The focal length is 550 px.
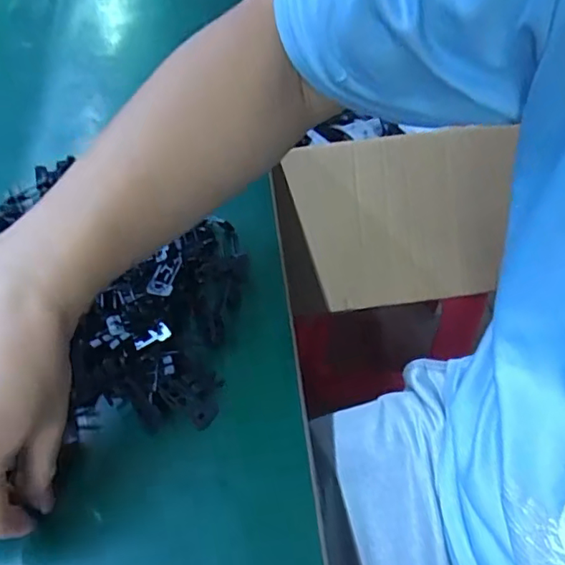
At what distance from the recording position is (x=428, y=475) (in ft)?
1.30

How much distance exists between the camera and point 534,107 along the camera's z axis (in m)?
0.28

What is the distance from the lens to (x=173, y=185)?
0.32m

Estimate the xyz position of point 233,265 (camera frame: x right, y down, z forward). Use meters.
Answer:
(-0.040, -0.012, 0.435)

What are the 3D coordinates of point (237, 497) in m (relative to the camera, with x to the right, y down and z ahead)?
(-0.028, 0.133, 0.325)

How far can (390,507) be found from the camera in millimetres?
394

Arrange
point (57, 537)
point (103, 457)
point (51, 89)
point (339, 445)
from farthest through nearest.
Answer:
point (51, 89) → point (339, 445) → point (103, 457) → point (57, 537)

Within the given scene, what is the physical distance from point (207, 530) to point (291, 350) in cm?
14.7

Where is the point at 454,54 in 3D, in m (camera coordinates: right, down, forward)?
(0.079, -0.104, 0.277)

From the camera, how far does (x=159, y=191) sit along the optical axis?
12.19 inches

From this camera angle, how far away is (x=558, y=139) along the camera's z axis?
10.82 inches

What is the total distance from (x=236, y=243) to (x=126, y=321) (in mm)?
119

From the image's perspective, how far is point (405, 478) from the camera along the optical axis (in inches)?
15.72

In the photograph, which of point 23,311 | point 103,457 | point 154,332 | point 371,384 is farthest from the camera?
point 371,384

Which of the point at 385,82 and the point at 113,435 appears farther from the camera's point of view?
the point at 113,435

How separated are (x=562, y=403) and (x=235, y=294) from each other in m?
0.23

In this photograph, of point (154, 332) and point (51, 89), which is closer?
point (154, 332)

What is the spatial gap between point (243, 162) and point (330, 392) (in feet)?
2.19

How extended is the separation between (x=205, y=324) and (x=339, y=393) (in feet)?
1.93

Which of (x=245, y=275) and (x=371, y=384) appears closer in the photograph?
(x=245, y=275)

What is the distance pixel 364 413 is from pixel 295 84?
0.836 feet

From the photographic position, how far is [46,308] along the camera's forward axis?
0.851ft

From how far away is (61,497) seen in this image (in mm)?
313
